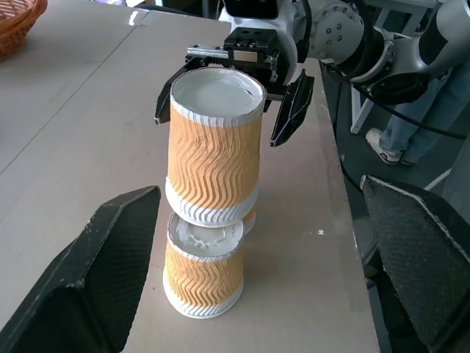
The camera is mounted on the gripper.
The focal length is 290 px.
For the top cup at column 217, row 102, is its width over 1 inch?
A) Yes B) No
A
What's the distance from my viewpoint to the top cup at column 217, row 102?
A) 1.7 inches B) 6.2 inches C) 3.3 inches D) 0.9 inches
B
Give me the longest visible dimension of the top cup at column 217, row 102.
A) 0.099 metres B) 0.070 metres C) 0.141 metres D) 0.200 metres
A
